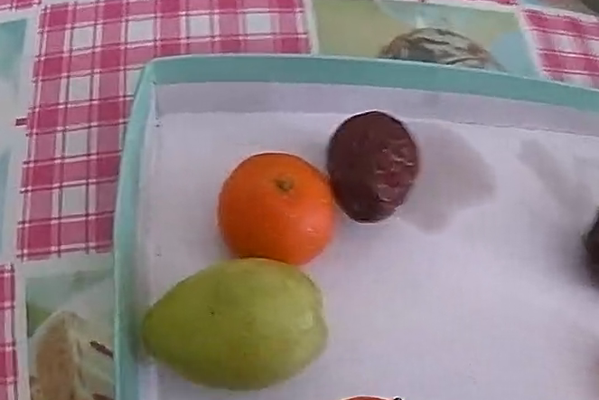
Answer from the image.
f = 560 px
Q: hey, in this photo is the white tray at 532,123 on the left or right side of the green pear-like fruit at 236,324?
A: right
Q: Is the green pear-like fruit at 236,324 wider than what fits between fingers that open to 2cm? Write 1 for yes and 0 for no.
A: 1
Q: Which vertical direction in the image is the white tray at 532,123 from the green pear-like fruit at 236,324? Answer up or down.
A: up
Q: The white tray at 532,123 stays put; to reach it, must the green pear-like fruit at 236,324 move farther from the camera or closer to it?
A: farther
